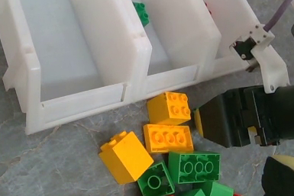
<question>What forward distance along the approach axis separates the fingertips from the legos at (175, 167)? Give it in cm.</question>
<answer>16.9</answer>
<question>Where's the legos at (175, 167) relative to the claw, left or right?</question>
<answer>right</answer>
